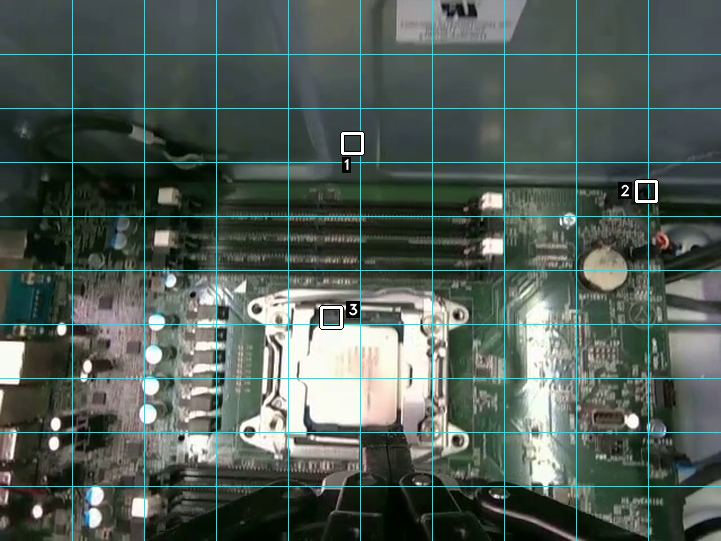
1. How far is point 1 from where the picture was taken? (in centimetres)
18.1 cm
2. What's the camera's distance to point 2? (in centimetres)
20.3 cm
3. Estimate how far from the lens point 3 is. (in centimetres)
20.5 cm
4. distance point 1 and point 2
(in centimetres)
13.7 cm
